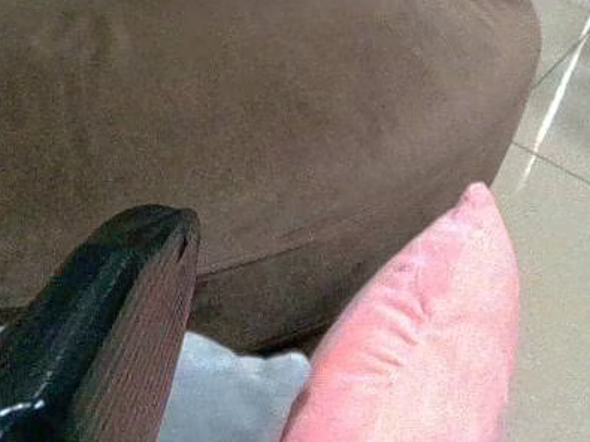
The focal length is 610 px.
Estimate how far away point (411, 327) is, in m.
0.34
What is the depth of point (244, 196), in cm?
38.1
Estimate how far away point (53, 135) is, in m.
0.37
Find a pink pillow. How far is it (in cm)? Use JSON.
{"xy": [396, 424], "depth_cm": 30.5}
